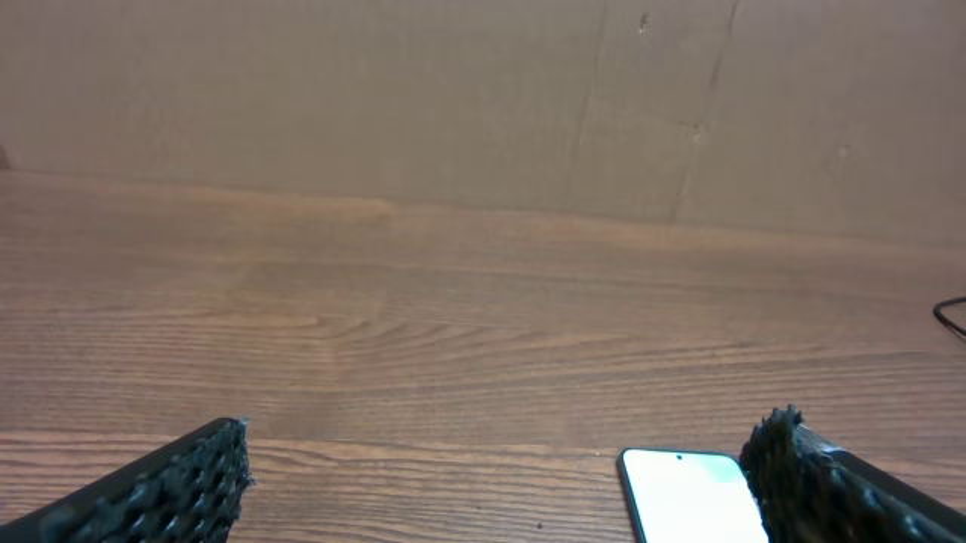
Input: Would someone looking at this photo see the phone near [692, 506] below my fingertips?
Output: yes
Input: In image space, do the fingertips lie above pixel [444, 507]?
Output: yes
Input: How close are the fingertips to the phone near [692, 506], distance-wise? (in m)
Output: 0.236 m
